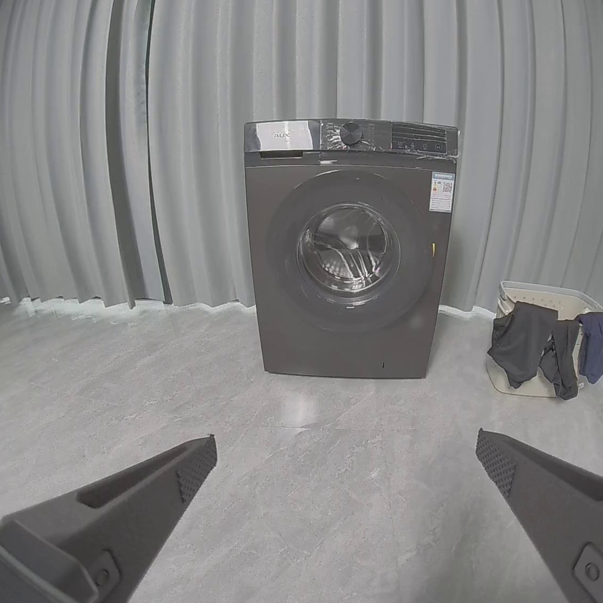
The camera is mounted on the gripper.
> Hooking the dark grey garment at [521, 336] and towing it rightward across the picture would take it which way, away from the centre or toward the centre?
away from the centre
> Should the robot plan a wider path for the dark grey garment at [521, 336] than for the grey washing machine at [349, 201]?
no
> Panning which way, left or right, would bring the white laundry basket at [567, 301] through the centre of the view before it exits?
right
